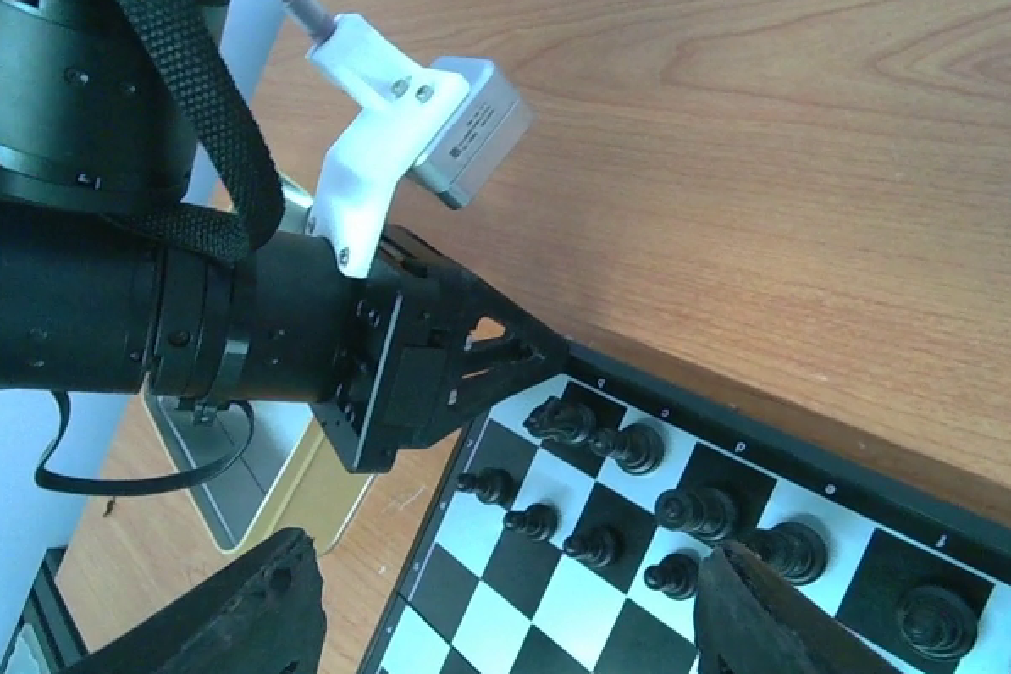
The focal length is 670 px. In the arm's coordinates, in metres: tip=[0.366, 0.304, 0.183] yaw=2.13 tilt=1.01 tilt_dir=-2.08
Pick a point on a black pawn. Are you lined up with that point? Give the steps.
Black pawn: at (673, 576)
Going straight down, the gripper lands at: (804, 569)
Error right in the picture ≈ -0.042 m
Error up in the picture ≈ -0.002 m
Picture right, in the arm's axes = (cos(yaw), sin(yaw)) = (cos(2.13), sin(2.13)) = (-0.531, 0.848)
Picture up, in the arm's axes = (-sin(yaw), cos(yaw)) = (-0.848, -0.531)
Move = error right · picture right + error up · picture up = -0.042 · (-0.531, 0.848) + (-0.002) · (-0.848, -0.531) = (0.024, -0.035) m
Goal = tip + move = (0.366, 0.304) + (0.024, -0.035) = (0.390, 0.269) m
Length of the move = √(0.024² + (-0.035)²) = 0.042 m
Lined up (within 0.02 m)? 0.042 ≥ 0.02, so no
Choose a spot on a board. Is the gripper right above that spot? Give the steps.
Board: at (512, 644)
Going straight down, the gripper lands at: (804, 569)
Error right in the picture ≈ -0.120 m
Error up in the picture ≈ -0.028 m
Picture right, in the arm's axes = (cos(yaw), sin(yaw)) = (cos(2.13), sin(2.13)) = (-0.531, 0.848)
Picture up, in the arm's axes = (-sin(yaw), cos(yaw)) = (-0.848, -0.531)
Move = error right · picture right + error up · picture up = -0.120 · (-0.531, 0.848) + (-0.028) · (-0.848, -0.531) = (0.087, -0.087) m
Goal = tip + move = (0.366, 0.304) + (0.087, -0.087) = (0.453, 0.217) m
Length of the move = √(0.087² + (-0.087)²) = 0.123 m
Lined up (within 0.02 m)? 0.123 ≥ 0.02, so no
